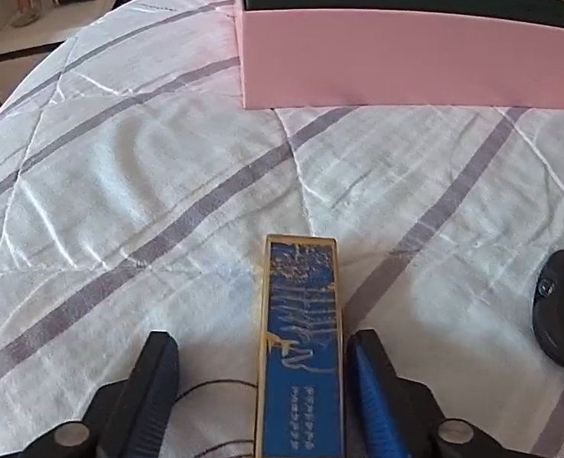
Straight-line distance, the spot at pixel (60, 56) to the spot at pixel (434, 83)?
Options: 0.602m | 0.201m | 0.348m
0.201m
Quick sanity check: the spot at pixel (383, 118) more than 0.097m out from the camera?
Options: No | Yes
Yes
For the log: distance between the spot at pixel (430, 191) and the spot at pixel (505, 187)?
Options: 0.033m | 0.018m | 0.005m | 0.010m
0.033m
